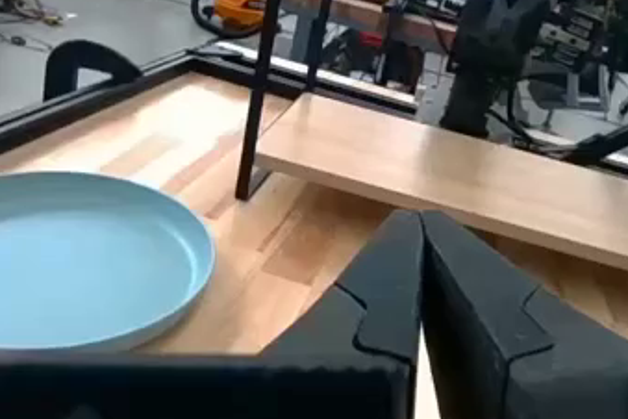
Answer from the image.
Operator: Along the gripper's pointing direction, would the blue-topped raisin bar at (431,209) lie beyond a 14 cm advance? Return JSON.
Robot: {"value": null}
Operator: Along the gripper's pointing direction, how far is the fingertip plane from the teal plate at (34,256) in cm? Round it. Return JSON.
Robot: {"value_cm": 23}
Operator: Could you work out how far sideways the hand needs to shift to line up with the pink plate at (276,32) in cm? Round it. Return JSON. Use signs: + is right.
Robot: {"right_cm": null}
